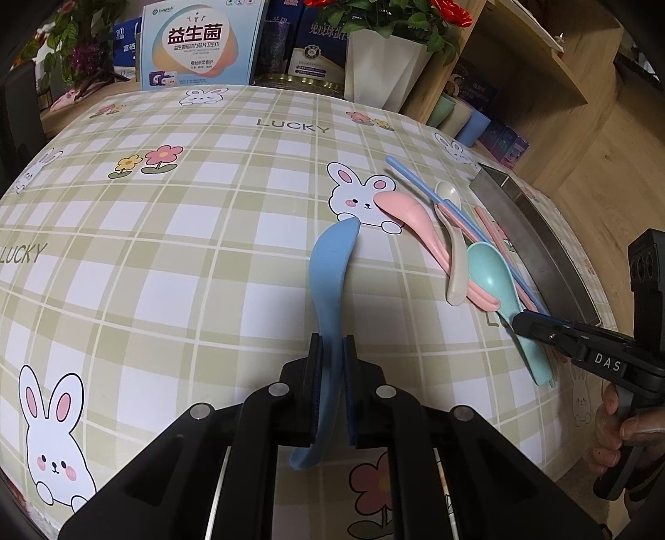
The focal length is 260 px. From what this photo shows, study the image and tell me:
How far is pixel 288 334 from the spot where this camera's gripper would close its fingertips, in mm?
24

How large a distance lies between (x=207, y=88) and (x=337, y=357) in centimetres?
47.5

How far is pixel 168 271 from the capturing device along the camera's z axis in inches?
5.34

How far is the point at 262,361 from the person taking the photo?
0.125 meters

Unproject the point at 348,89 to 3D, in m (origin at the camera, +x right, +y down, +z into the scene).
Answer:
(0.038, -0.389, 0.428)

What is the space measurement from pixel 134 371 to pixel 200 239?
9.6 centimetres

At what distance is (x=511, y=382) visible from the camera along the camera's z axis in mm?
155

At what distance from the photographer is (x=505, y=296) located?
0.608ft

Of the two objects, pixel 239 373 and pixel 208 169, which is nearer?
pixel 239 373

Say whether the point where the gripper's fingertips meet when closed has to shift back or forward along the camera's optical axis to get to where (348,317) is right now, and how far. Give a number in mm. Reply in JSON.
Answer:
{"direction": "forward", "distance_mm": 22}

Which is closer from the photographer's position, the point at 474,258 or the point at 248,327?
the point at 248,327

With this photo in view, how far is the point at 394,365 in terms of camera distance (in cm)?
14.2

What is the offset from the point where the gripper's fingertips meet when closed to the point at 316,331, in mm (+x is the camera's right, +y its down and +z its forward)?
(-8, -4, 12)

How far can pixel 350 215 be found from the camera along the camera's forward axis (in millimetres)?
205

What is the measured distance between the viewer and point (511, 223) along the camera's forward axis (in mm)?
263

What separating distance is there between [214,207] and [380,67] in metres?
0.407

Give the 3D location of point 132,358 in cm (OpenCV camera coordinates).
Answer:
(-10.6, 4.4, 10.2)

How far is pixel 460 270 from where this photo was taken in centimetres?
18.1

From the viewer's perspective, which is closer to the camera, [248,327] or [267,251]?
[248,327]

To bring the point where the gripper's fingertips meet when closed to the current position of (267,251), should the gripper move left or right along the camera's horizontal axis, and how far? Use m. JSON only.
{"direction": "left", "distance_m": 0.041}

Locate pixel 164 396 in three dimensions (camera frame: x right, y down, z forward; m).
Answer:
(-0.083, 0.060, 0.098)

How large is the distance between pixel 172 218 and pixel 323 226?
0.114m

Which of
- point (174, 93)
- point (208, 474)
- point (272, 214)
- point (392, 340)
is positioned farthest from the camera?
point (174, 93)

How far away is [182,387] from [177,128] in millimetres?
282

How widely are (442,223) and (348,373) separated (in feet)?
0.609

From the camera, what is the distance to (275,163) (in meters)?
0.222

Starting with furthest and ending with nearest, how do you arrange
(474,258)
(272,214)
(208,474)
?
(474,258) > (272,214) > (208,474)
